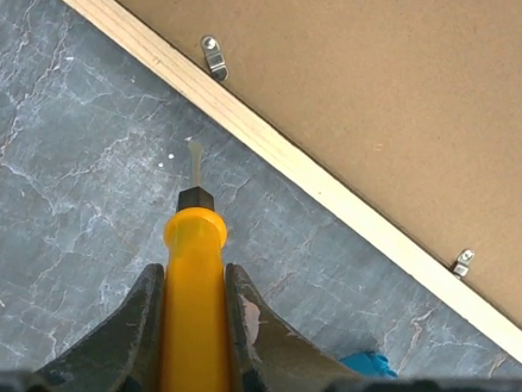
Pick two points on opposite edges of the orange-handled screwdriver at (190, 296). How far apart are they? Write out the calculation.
Physical span ≈ 1.3 cm
Opposite edges: (165, 296), (224, 296)
Span in the image = 224 − 165 = 59 px
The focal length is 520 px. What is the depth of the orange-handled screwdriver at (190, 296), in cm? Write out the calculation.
Depth = focal length × physical span / span in the image = 520 × 1.3 / 59 = 11.5 cm
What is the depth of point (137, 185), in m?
0.29
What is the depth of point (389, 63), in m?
0.26
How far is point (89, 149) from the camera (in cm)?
27.9
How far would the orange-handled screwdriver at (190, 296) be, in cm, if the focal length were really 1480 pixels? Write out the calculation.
Depth = focal length × physical span / span in the image = 1480 × 1.3 / 59 = 32.6 cm
